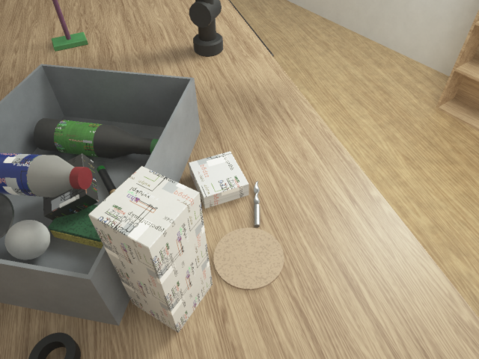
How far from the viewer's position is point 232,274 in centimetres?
52.1

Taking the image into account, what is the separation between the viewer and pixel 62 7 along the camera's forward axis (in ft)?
3.893

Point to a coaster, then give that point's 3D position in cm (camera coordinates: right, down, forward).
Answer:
(248,259), at (1.3, 11.5, 53.8)

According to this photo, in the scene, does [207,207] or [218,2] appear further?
[218,2]

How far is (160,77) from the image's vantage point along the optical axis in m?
0.668

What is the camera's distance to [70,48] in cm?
99.8

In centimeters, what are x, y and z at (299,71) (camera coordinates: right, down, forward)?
(42.2, -75.8, 261.4)

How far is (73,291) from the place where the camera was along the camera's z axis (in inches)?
16.68

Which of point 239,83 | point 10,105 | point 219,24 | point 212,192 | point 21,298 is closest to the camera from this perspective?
point 21,298

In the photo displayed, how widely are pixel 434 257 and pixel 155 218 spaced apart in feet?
5.056

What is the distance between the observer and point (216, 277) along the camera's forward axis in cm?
52.3

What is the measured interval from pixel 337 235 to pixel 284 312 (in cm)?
15.1

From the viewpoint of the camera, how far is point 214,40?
0.939 metres

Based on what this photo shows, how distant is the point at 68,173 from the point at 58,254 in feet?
0.461

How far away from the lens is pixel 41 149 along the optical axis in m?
0.712

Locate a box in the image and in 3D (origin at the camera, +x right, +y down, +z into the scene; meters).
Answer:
[218,179], at (-0.034, 0.001, 0.613)

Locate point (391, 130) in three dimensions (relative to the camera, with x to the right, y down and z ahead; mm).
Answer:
(878, -283, 2151)

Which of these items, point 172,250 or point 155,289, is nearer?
point 172,250

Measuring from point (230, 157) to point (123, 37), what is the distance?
0.612m
